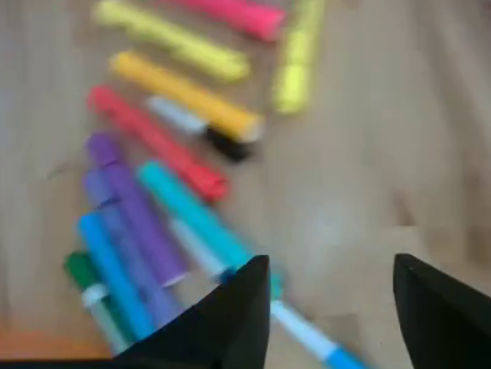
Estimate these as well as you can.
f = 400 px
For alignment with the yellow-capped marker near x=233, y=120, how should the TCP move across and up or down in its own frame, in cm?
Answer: left: 5.4 cm, then up: 2.0 cm
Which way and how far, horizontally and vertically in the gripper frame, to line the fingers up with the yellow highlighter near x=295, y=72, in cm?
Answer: left: 1.5 cm, then up: 4.9 cm
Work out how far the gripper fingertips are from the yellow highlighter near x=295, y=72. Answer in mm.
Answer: roughly 168 mm
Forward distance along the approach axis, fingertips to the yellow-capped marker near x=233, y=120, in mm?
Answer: roughly 158 mm
